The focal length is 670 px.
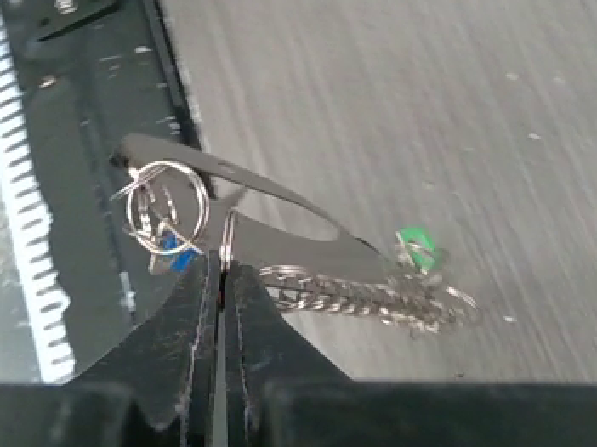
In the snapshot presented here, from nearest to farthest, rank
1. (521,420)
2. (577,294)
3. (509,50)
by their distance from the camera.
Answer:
(521,420)
(577,294)
(509,50)

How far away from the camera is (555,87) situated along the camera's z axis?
0.36m

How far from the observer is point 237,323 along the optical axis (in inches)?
4.00

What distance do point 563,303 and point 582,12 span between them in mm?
152

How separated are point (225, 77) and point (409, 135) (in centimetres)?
11.5

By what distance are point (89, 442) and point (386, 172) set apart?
1.125 ft

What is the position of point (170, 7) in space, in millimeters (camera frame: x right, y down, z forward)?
(-81, -137, 412)

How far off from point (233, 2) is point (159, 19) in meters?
0.05

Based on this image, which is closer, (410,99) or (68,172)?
(410,99)

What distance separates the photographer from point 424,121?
36.8cm

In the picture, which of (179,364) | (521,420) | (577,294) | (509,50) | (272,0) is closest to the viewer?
(521,420)

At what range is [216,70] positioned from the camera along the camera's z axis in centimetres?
39.9

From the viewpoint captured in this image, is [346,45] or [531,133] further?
[346,45]

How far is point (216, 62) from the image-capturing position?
0.40 metres

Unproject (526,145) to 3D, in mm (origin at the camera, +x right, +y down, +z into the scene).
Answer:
(117, -41, 356)

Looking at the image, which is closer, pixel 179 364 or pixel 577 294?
pixel 179 364

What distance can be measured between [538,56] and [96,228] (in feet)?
0.88

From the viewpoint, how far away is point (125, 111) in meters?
0.41

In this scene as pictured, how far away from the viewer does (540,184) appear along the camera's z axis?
0.35 metres

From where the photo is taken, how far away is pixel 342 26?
1.264 ft

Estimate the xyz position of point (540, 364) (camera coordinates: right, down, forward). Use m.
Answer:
(0.117, 0.069, 0.341)

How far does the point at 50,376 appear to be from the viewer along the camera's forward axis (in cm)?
39.3

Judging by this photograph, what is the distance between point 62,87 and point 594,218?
320 millimetres
